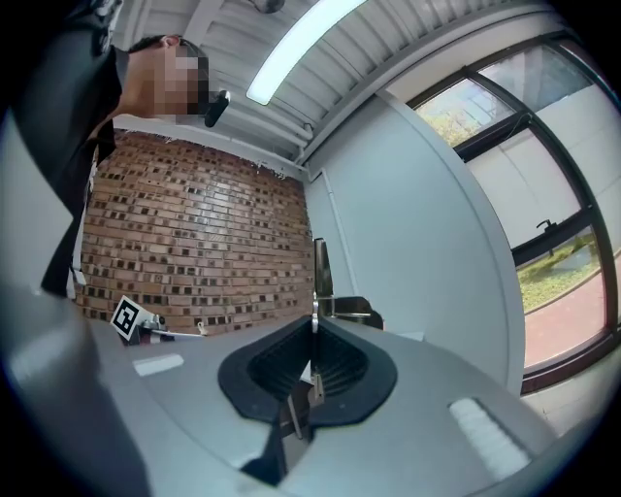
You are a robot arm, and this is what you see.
### How much extra distance from the camera does point (308,168) have compared with point (215,166)? (in m)
About 0.673 m.

### Tell me how far into the scene point (235,261) sits, measured from the camera. (in m)
About 0.953 m.

### Depth of point (295,279) from the viewer? (in m)
About 1.222 m.

### How far into the scene is point (377,155), counting from the camera? (in m)
About 1.020 m.

